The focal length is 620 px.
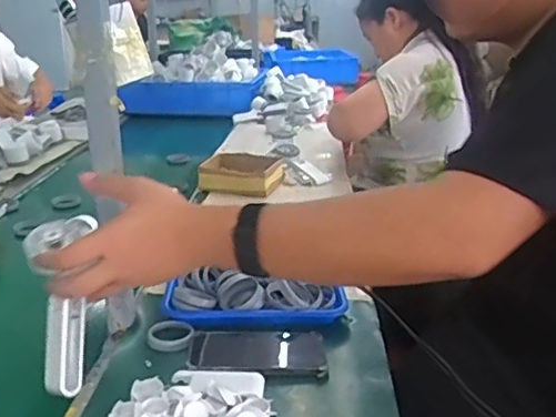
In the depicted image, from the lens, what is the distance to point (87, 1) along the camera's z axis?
0.67 m

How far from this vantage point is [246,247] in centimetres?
58.2

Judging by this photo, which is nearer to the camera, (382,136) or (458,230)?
(458,230)

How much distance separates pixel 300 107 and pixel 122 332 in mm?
1332

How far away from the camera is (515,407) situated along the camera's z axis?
725 mm

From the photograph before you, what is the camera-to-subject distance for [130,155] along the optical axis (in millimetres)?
2310

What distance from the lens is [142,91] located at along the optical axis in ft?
6.92

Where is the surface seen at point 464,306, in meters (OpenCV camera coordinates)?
(0.228, 0.120, 0.764)

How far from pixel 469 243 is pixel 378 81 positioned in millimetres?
968

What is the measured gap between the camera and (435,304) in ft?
2.47

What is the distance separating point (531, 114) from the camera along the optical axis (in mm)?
852

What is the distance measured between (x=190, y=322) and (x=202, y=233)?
238 mm

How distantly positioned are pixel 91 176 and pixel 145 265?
10.8cm

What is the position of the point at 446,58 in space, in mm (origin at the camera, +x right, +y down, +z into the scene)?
(404, -360, 1498)

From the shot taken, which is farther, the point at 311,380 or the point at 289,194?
the point at 289,194

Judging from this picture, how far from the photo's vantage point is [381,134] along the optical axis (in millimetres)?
1512

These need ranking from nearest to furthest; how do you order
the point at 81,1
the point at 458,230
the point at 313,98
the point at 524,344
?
the point at 458,230, the point at 81,1, the point at 524,344, the point at 313,98

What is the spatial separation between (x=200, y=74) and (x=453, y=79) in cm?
102.1

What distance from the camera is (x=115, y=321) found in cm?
78.6

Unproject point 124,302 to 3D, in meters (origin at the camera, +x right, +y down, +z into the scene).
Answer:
(-0.197, 0.120, 0.794)

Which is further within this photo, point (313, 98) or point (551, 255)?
point (313, 98)

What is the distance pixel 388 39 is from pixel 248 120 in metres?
0.63

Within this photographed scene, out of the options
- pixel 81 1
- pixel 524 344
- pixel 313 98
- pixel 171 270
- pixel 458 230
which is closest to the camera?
pixel 458 230
